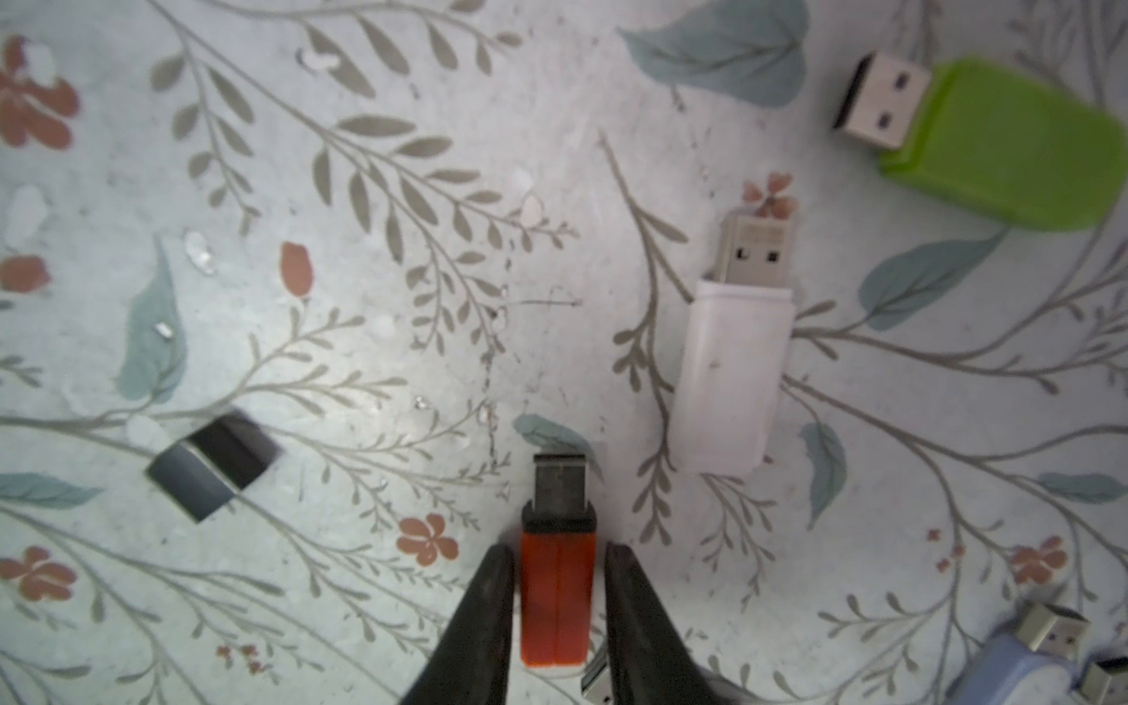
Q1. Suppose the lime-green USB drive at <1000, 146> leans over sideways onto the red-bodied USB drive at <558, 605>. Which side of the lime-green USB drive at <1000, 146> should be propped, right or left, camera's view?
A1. left

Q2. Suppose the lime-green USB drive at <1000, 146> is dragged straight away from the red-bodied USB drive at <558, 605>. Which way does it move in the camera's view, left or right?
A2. right

